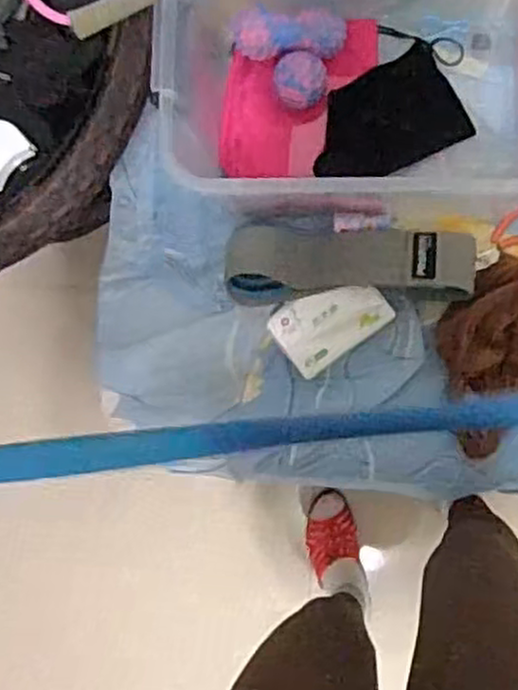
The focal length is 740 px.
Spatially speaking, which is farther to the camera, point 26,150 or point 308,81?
point 308,81

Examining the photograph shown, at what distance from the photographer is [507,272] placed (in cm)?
89.7

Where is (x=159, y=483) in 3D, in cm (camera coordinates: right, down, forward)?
(-17.6, 24.8, 136.6)

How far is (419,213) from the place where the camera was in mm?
973

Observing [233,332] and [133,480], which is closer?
[233,332]

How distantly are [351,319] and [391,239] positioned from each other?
12.1cm

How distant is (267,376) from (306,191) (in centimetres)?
24.2

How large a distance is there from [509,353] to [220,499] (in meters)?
0.675

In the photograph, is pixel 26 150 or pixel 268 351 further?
pixel 268 351

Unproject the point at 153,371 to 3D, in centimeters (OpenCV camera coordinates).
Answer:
(-13.6, 3.4, 99.3)

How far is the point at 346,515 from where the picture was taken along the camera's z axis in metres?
1.309

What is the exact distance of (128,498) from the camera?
134.2cm

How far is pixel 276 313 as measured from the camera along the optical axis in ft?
3.074

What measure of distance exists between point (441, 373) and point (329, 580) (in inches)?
19.91

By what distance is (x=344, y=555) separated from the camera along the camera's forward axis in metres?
1.297

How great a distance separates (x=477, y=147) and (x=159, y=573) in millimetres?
913

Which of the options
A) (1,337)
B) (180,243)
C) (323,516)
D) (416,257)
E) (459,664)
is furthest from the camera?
(1,337)

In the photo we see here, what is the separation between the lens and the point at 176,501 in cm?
137.1

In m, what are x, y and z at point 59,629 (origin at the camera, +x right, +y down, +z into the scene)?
(-0.333, 0.480, 1.305)

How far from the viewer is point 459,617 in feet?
2.476

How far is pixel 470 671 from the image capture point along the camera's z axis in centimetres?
70.7

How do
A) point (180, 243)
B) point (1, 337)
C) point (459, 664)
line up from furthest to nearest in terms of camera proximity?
1. point (1, 337)
2. point (180, 243)
3. point (459, 664)

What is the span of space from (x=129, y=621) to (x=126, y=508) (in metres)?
0.198
